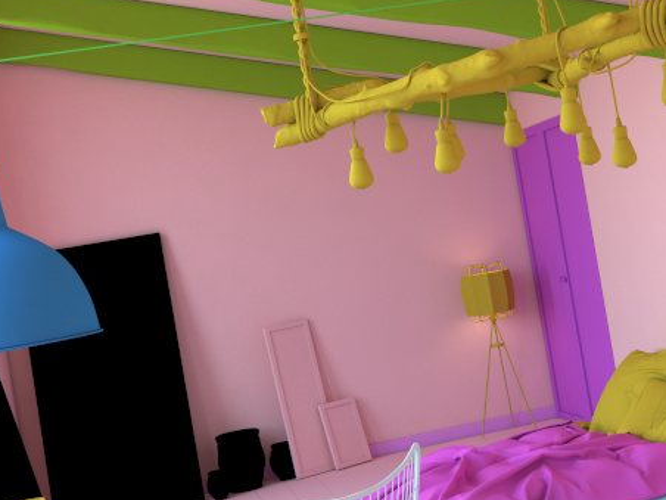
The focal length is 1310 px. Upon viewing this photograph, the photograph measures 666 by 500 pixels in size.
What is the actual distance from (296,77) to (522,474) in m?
5.06

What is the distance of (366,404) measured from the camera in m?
11.4

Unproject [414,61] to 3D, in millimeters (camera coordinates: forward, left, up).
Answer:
(9592, -602, 1390)

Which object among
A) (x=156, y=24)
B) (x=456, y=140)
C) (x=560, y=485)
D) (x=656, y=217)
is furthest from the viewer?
(x=156, y=24)

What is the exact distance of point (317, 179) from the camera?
37.2 ft

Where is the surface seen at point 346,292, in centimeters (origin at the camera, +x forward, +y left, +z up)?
(1136, -13, -37)

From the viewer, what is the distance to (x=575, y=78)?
557 cm

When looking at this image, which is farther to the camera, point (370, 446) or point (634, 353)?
point (370, 446)

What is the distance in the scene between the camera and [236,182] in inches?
443

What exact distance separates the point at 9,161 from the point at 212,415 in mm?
2656

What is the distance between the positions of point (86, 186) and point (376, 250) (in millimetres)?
2479

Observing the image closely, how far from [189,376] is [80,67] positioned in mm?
2698

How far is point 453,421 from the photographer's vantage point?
452 inches

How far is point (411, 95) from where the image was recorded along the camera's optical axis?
5.10 meters

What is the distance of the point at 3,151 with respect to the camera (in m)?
11.0

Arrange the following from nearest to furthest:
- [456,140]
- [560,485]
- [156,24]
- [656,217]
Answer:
1. [456,140]
2. [560,485]
3. [656,217]
4. [156,24]

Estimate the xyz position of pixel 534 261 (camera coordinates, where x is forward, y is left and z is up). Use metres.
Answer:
(11.55, -1.79, -0.11)

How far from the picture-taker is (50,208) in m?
11.0

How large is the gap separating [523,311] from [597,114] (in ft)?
8.74

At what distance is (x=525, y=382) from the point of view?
11.6 meters

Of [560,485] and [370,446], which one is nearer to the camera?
[560,485]

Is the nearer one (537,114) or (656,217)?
(656,217)

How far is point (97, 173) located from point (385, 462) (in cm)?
338
